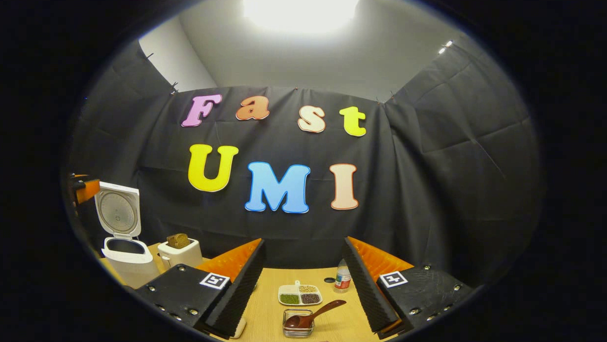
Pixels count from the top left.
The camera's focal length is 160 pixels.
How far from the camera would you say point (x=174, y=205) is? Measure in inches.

~27.7 in

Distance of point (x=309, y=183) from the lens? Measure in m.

~0.872 m

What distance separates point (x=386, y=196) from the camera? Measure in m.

~0.814 m

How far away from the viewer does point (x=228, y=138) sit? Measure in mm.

~869 mm

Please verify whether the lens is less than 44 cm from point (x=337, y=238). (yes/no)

No

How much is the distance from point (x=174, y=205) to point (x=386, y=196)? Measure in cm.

~128.0 cm

